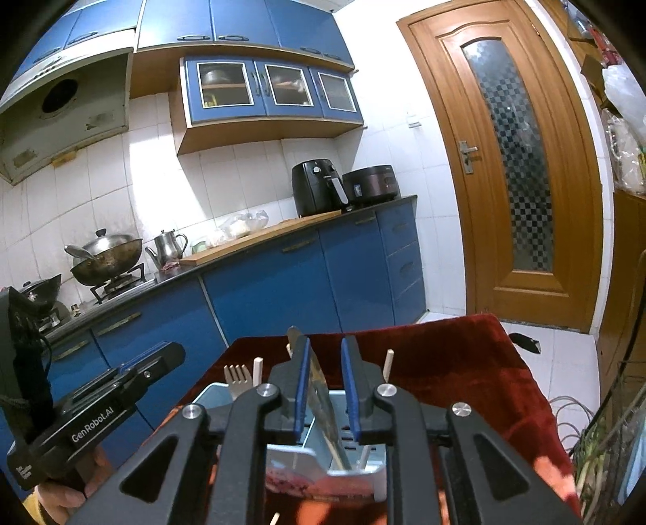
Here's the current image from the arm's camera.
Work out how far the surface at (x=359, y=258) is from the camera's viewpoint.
1.09 m

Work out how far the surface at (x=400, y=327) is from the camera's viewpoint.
0.46 m

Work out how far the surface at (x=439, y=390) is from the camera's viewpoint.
0.28 m

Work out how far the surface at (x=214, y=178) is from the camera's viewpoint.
1.09 m

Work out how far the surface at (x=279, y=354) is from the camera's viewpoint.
0.47 m

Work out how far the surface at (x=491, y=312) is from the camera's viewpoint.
1.22 m

